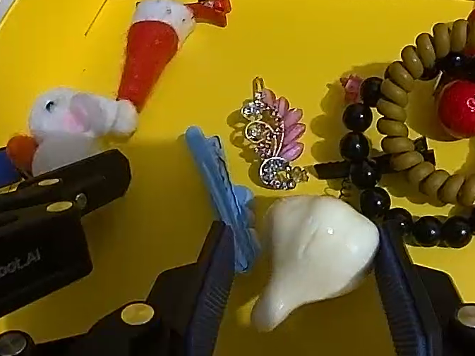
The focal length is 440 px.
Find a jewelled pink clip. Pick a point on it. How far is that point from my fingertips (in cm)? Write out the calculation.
Where the fingertips would meet: at (303, 246), depth ≈ 12.9 cm
Jewelled pink clip: at (272, 134), depth ≈ 15.4 cm
Forward = object depth - fingertip depth = 15.4 - 12.9 = 2.5 cm
Right of the fingertips ≈ -1.1 cm
Down from the fingertips ≈ -3.3 cm
Straight-line distance = √(forward² + right² + down²) = √(2.5² + (-1.1)² + (-3.3)²) = 4.3 cm
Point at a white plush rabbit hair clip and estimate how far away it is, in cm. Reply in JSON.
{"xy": [71, 124], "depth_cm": 15.8}
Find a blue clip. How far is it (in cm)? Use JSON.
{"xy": [223, 184], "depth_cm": 14.6}
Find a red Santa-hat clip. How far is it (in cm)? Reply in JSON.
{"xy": [156, 46], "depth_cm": 18.2}
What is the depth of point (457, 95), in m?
0.128
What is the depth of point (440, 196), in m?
0.121
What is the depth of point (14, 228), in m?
0.083
